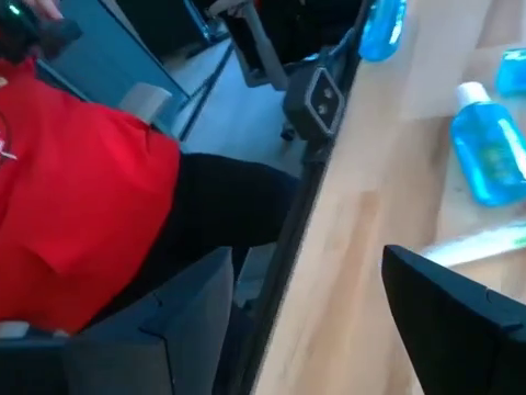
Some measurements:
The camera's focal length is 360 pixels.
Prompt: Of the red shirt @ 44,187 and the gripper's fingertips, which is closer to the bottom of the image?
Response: the gripper's fingertips

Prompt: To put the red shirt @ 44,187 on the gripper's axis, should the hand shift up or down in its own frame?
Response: down

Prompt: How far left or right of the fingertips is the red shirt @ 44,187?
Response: left: 277 mm

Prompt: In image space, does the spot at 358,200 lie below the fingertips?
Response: no

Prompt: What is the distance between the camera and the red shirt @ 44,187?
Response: 396 mm

